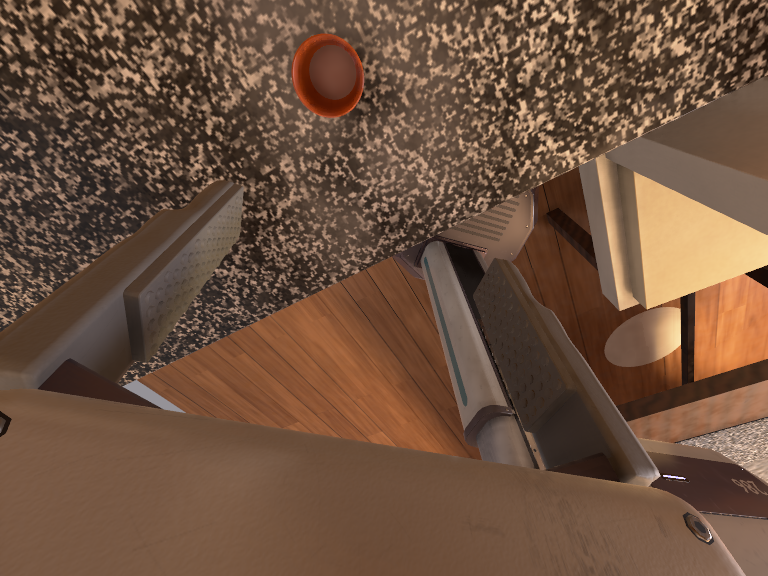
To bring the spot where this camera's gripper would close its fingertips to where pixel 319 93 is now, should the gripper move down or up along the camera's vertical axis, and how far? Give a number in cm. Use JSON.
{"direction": "up", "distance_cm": 16.2}

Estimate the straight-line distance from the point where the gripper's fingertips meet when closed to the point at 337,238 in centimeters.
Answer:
27.8

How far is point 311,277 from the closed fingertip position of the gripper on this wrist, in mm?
313

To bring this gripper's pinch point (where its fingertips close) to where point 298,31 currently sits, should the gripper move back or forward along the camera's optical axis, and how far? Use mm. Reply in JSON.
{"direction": "forward", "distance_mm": 153}

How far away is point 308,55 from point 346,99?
0.145 ft

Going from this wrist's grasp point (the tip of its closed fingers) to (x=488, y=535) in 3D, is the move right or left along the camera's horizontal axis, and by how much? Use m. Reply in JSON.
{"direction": "right", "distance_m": 0.019}

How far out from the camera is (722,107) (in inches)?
21.99

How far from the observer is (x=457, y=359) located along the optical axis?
29.56 inches

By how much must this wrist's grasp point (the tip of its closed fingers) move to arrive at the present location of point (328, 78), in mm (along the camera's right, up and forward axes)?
(-45, 172, 166)

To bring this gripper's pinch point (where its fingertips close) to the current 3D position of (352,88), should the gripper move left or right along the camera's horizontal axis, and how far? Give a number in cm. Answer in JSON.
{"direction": "left", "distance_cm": 2.3}

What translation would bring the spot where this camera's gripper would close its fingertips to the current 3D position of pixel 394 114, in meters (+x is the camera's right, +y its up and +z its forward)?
(0.016, 0.154, 0.194)

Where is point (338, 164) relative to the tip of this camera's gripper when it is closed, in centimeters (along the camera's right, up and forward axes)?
(-4.3, 11.4, 22.0)

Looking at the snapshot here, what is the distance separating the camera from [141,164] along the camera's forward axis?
355mm

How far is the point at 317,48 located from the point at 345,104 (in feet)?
0.168

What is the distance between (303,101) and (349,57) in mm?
69

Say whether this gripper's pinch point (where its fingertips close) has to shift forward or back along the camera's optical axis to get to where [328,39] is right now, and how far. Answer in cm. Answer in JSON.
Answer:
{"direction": "forward", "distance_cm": 11.9}

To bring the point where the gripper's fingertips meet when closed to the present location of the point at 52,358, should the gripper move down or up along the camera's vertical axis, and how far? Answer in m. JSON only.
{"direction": "down", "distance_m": 0.029}

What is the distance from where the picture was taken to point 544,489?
5.0 centimetres

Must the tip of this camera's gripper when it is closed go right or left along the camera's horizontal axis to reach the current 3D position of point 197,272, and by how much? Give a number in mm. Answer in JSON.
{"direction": "left", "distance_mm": 49}

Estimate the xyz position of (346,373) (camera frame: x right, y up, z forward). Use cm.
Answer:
(-20.6, -47.0, 189.2)
